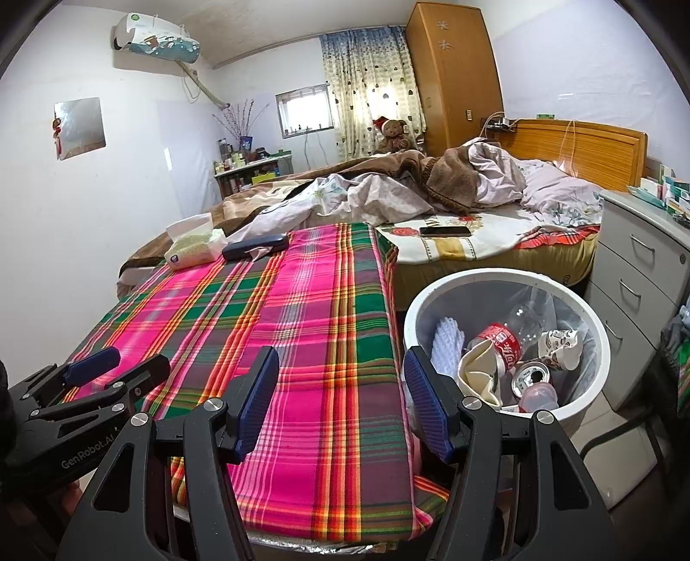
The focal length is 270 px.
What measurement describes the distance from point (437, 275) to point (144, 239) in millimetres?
1810

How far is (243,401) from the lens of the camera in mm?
80

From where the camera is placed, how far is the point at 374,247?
0.462 meters

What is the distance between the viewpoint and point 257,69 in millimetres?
2091

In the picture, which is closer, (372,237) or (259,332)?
(259,332)

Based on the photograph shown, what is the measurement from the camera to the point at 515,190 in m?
0.766

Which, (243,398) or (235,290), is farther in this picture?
(235,290)

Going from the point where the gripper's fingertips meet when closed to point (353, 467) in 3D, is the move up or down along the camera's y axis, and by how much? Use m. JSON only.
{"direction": "down", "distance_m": 0.089}

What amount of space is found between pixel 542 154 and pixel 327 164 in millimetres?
2111

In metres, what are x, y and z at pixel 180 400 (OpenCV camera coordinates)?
(-0.162, 0.118, 0.221)

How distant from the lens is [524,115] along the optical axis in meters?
1.214

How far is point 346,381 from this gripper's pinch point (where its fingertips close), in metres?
0.105

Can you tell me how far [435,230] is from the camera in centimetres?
77.2

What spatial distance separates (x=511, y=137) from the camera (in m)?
1.374

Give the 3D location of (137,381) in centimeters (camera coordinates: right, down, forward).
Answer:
(-11.6, 5.5, 11.4)

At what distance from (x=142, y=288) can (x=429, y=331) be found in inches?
23.96

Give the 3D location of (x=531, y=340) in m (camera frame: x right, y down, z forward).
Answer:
(0.244, 0.068, 0.266)

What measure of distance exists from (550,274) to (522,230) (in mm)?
171

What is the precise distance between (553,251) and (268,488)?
86.6 centimetres

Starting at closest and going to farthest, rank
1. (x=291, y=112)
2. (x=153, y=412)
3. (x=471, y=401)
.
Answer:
(x=471, y=401) < (x=153, y=412) < (x=291, y=112)

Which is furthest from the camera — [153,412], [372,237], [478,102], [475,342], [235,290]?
[478,102]

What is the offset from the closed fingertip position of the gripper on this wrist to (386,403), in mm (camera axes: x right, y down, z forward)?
(38, 58, 68)

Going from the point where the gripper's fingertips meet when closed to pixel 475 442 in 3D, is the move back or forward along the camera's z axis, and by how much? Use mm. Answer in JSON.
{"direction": "back", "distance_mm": 71}

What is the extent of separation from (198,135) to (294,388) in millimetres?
2688

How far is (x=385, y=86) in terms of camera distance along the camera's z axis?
211.3 cm

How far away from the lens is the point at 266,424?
194 millimetres

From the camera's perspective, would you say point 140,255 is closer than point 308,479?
No
